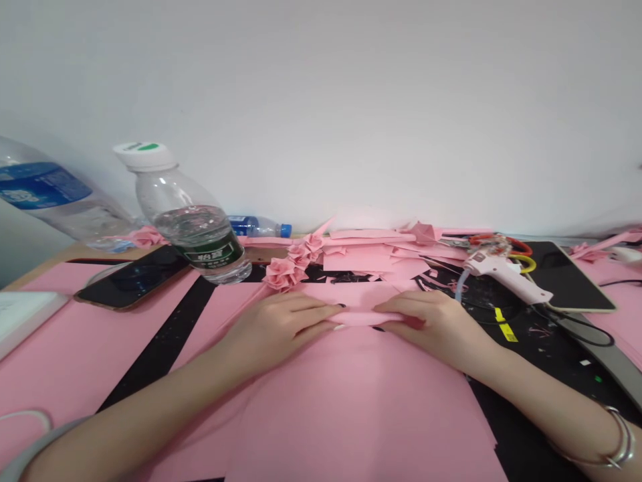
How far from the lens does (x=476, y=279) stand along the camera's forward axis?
31.6 cm

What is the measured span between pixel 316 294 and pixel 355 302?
5.6cm

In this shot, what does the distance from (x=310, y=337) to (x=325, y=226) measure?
0.206 meters

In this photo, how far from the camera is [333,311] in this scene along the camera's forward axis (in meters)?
0.239

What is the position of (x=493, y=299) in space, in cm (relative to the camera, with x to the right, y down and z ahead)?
(25.7, 11.5, 28.7)

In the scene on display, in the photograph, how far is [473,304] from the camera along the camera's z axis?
280mm

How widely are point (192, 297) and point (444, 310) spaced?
1.020 feet

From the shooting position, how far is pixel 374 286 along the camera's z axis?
0.306m

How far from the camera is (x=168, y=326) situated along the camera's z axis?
0.274 meters

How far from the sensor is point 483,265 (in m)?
0.286

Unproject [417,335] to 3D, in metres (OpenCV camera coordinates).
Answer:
(0.100, 0.129, 0.207)

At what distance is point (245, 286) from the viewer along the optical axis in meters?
0.322

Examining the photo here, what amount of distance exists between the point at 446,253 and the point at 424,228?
8.3 cm

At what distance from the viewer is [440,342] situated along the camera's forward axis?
0.186 metres

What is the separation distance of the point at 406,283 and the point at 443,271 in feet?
0.247

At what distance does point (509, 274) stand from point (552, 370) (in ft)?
0.477

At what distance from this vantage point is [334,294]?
300mm

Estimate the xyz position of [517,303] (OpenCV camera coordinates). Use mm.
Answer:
(284, 121, 275)
